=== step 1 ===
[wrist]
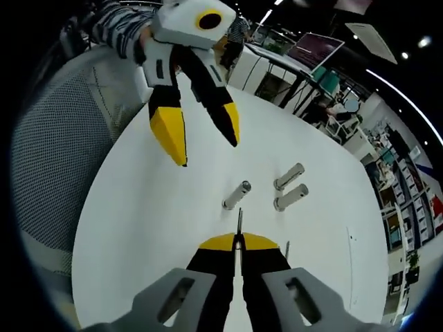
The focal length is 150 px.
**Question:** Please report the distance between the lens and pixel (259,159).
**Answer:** The camera is 29.6 centimeters from pixel (259,159).

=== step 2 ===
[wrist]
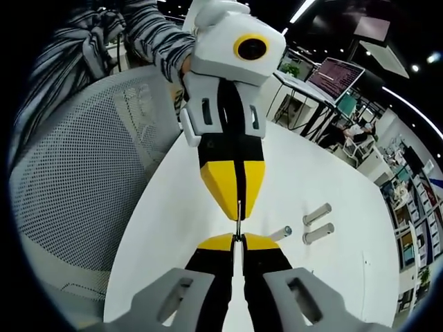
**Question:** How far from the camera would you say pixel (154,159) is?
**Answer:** About 27.2 centimeters from the camera.

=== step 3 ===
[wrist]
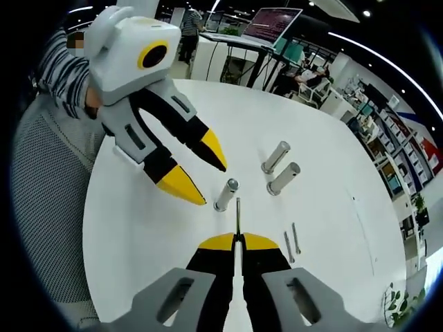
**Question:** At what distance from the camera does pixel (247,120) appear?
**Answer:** Close to 34.2 centimeters.

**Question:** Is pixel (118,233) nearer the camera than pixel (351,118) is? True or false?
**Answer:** true

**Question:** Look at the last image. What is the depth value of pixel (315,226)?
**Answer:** The camera is 21.7 centimeters from pixel (315,226).

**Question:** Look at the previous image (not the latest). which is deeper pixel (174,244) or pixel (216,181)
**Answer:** Pixel (174,244).

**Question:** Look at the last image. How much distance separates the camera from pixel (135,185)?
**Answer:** Looks like 17.5 centimeters.

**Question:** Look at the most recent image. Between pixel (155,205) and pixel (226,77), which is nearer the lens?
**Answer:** Looks like pixel (155,205).

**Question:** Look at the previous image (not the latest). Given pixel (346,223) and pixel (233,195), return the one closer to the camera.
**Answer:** Pixel (233,195), it seems.

